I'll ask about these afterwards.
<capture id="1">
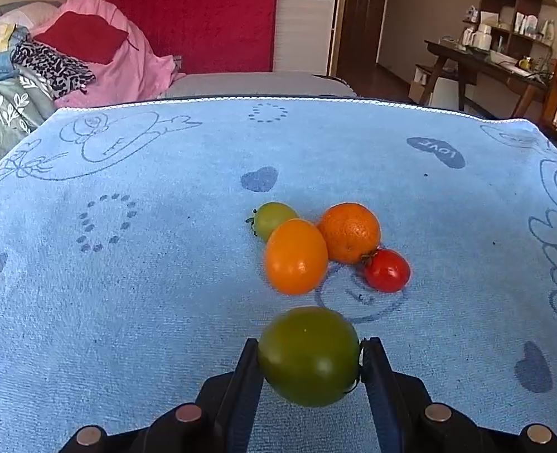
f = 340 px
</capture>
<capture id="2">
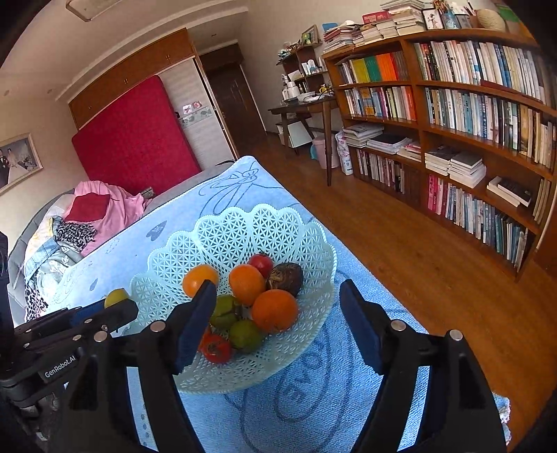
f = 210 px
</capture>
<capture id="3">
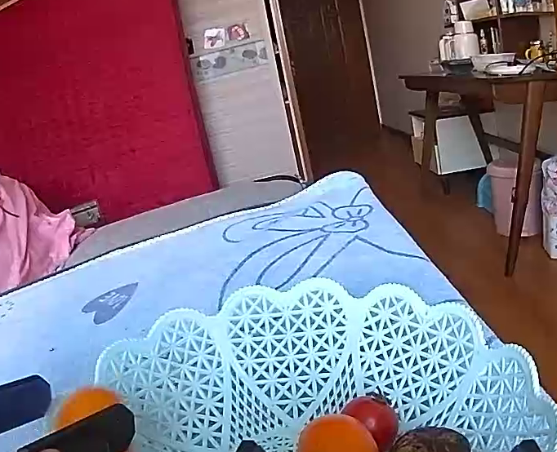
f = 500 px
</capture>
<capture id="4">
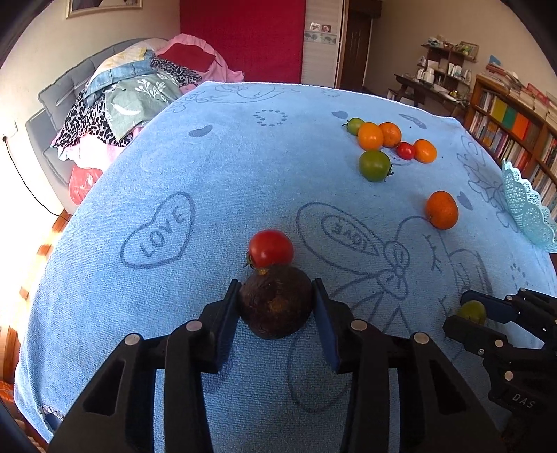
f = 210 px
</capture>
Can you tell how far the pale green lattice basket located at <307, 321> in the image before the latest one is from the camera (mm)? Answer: about 270 mm
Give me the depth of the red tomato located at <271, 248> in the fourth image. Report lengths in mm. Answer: about 126 mm
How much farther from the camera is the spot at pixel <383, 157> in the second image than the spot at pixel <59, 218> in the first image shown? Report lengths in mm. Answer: 1163 mm
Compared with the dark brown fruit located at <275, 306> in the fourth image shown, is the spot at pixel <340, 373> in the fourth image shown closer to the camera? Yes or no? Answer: yes
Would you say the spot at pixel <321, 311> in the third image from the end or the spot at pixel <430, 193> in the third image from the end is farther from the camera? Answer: the spot at pixel <430, 193> in the third image from the end
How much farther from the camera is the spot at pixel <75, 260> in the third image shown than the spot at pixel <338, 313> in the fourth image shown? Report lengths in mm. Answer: 1915 mm
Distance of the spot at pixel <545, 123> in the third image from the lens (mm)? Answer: about 1907 mm
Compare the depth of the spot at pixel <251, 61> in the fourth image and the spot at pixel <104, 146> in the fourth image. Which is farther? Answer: the spot at pixel <251, 61> in the fourth image
